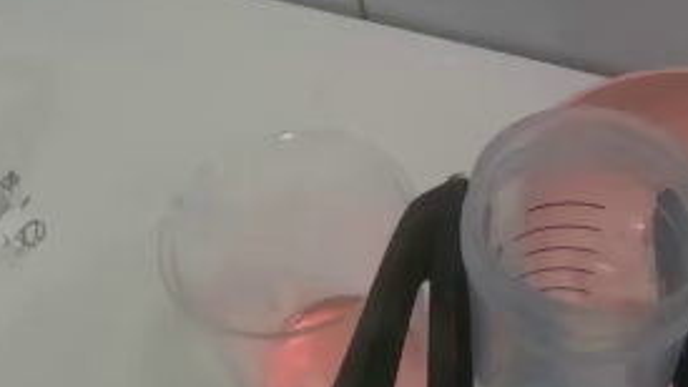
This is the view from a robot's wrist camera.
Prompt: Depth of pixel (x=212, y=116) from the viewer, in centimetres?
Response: Roughly 45.1 cm

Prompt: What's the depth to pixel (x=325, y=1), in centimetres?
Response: Roughly 49.3 cm

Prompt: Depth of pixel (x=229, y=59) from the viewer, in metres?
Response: Roughly 0.479 m

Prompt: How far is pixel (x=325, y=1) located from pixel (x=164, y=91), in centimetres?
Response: Roughly 10.5 cm

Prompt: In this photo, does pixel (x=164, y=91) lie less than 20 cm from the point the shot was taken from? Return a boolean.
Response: False

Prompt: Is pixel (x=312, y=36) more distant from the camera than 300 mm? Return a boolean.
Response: True

